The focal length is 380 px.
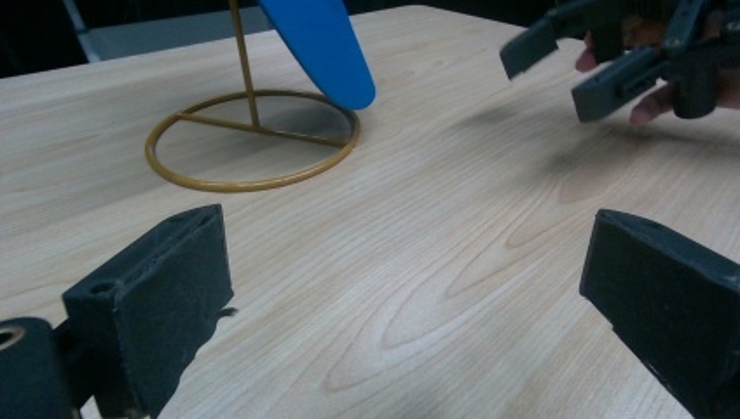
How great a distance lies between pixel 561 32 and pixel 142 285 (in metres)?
0.293

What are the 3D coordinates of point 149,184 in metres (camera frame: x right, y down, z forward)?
(-0.142, -0.017, 0.242)

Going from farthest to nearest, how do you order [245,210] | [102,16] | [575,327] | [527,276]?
[102,16] → [245,210] → [527,276] → [575,327]

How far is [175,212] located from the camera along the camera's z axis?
22.0 centimetres

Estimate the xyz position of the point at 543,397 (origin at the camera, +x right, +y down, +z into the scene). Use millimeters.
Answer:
(64, 69, 138)

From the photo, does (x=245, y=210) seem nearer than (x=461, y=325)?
No

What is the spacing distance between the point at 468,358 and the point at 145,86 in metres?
0.390

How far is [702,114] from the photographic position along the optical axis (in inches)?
10.25

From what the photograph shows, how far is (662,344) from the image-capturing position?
0.070 m

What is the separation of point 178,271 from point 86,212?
0.199 m

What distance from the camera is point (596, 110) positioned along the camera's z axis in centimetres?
19.8

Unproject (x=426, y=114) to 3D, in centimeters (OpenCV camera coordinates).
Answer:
(4.9, -8.3, 32.8)

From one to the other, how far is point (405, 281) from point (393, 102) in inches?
8.42

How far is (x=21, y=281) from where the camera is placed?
0.179 meters

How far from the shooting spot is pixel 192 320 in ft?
0.248

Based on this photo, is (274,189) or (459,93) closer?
(274,189)

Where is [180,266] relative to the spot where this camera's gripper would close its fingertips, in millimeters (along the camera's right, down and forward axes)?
(-45, 3, -43)

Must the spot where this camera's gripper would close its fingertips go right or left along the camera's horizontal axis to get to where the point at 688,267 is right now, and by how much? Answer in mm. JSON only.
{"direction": "right", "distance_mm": 44}

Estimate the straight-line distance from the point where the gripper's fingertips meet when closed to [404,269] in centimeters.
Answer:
7.7

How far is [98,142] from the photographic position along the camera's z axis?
285 mm

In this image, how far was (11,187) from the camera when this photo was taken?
23.8 centimetres

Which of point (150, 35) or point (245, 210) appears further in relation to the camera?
point (150, 35)

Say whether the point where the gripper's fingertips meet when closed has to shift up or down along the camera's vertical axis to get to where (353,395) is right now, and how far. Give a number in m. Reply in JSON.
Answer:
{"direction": "down", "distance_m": 0.060}

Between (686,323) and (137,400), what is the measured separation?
0.303 ft

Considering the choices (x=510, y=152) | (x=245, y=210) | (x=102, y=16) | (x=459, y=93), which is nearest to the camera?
(x=245, y=210)

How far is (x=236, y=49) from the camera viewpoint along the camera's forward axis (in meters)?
0.472

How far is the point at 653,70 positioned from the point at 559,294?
0.409 feet
